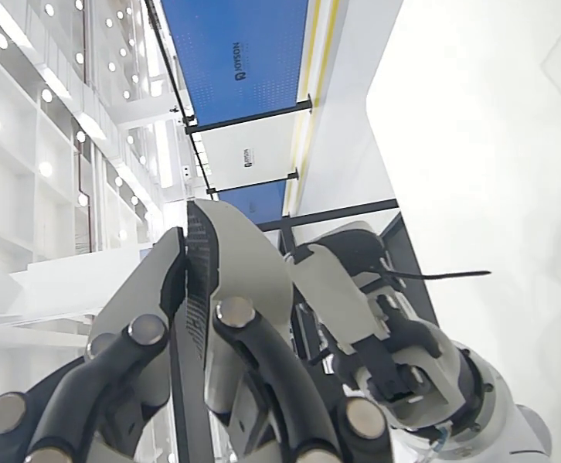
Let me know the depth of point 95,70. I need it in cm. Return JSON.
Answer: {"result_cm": 449.3}
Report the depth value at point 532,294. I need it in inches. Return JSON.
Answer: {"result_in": 15.8}
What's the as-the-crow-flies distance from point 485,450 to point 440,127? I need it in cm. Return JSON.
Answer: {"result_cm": 35.5}
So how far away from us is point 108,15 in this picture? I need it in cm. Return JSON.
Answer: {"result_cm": 499.7}
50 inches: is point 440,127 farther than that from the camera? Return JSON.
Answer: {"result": false}
